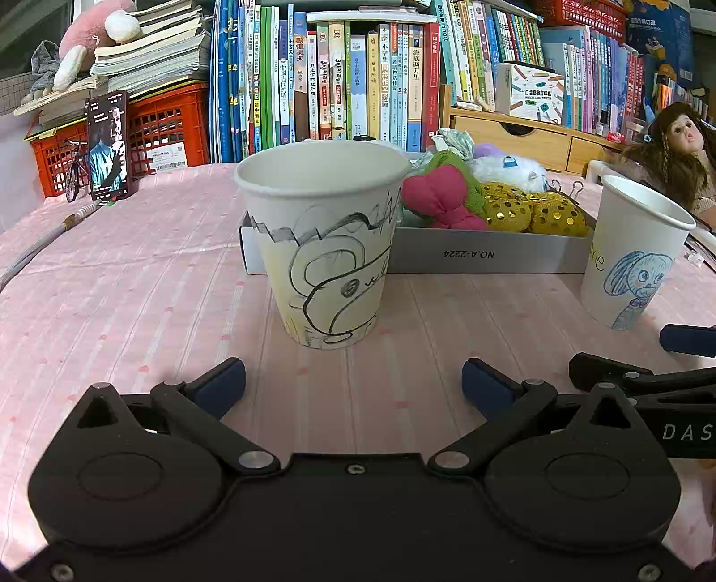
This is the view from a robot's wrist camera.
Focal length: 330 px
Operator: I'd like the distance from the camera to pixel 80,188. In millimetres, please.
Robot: 401 mm
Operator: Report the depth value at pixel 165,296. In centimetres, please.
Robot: 20 cm
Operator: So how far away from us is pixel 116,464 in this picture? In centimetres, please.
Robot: 5 cm
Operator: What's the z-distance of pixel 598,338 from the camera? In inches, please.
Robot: 7 in
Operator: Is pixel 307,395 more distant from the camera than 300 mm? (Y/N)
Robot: N
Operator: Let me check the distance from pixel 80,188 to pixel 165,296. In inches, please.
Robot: 17 in
